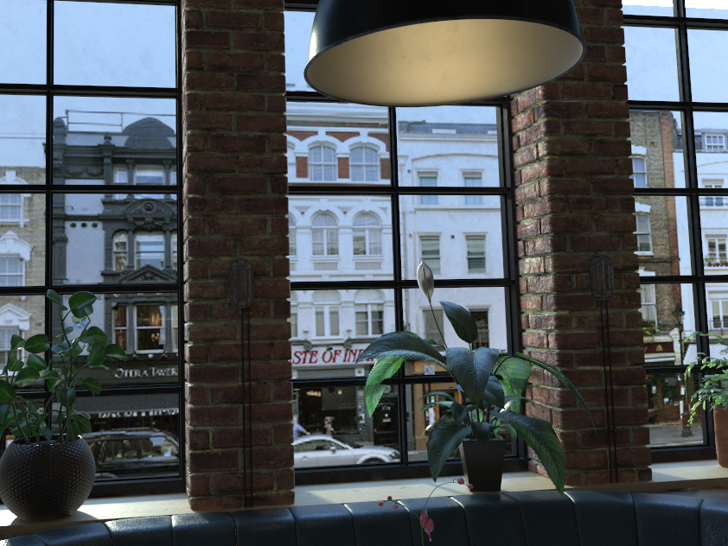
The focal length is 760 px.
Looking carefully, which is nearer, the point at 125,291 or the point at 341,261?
the point at 125,291

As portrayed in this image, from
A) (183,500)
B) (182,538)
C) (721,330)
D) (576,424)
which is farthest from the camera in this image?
(721,330)

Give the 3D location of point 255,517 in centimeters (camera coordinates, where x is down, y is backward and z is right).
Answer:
(70, -218, -31)

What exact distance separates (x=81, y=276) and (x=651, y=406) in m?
2.15

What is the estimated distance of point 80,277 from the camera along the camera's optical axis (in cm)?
248

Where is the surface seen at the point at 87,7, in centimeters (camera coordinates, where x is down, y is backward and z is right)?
(-92, -253, -96)

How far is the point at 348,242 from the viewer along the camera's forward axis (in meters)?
2.74

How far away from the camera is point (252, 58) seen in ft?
7.83

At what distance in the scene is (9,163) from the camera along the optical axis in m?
2.43

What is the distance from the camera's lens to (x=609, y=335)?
8.76ft

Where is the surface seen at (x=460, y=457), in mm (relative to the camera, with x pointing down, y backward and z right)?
(660, -2811, 342)

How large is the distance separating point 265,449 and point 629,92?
1.98m

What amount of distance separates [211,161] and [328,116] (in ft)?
1.93

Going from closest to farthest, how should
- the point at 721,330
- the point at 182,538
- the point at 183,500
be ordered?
the point at 182,538 → the point at 183,500 → the point at 721,330

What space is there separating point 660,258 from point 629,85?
69 cm

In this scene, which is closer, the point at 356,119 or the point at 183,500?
the point at 183,500

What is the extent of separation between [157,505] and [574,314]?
58.6 inches

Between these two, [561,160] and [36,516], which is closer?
[36,516]

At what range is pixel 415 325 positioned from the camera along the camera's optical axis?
2.79m

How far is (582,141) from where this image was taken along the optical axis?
2688mm

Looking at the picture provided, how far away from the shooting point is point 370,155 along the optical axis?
9.13 ft

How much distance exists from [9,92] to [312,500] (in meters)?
1.67

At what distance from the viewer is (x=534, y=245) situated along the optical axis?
2747mm
